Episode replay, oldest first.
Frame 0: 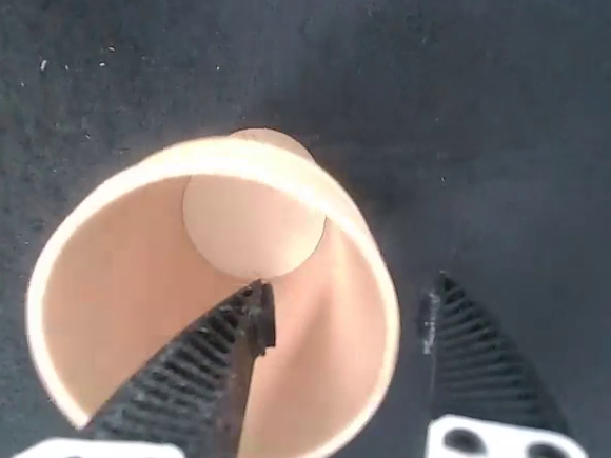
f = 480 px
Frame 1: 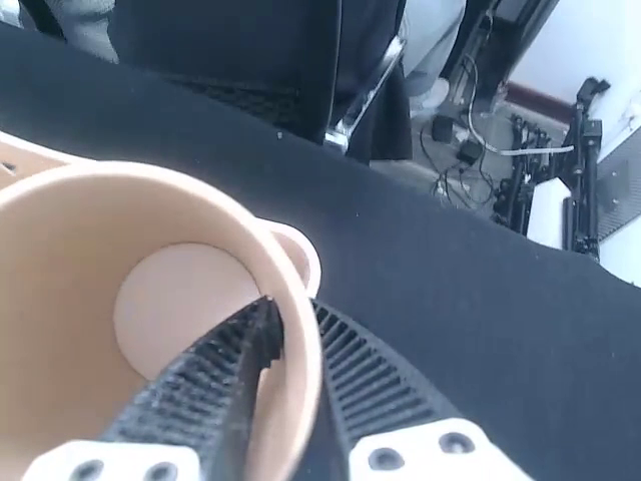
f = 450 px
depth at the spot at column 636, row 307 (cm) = 35
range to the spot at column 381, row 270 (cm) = 33
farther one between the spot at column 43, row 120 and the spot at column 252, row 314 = spot at column 43, row 120
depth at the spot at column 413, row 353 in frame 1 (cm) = 31
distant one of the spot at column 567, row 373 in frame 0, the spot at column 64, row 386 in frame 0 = spot at column 567, row 373 in frame 0
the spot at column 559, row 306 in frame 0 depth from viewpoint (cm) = 21
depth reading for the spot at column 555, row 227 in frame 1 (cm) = 131
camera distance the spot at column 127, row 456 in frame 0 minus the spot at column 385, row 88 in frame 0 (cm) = -10
